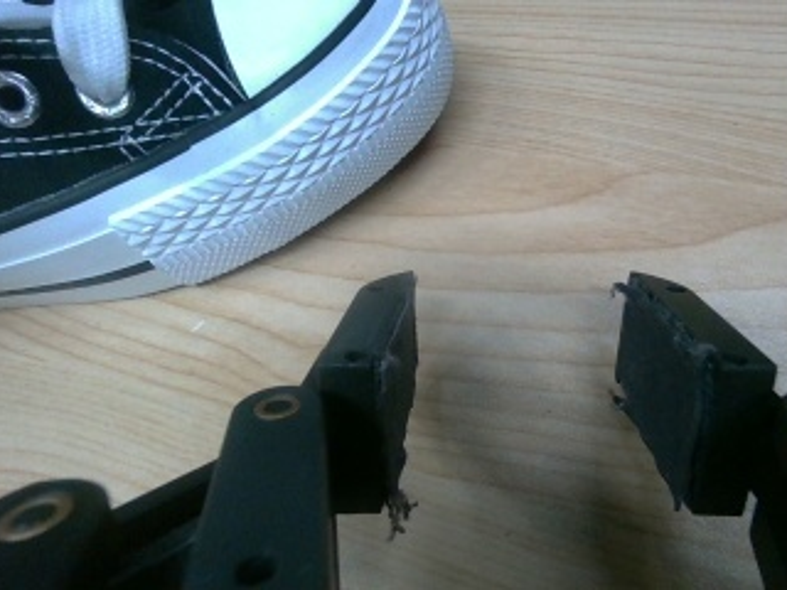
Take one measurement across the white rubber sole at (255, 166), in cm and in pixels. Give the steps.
Actual size ≈ 12.4 cm
Opposite edges: (18, 306), (451, 52)
Size in the image = √((451 - 18)² + (306 - 52)²) = 502 px
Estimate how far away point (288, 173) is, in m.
0.114
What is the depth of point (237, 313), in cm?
12.9
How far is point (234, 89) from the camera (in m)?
0.108
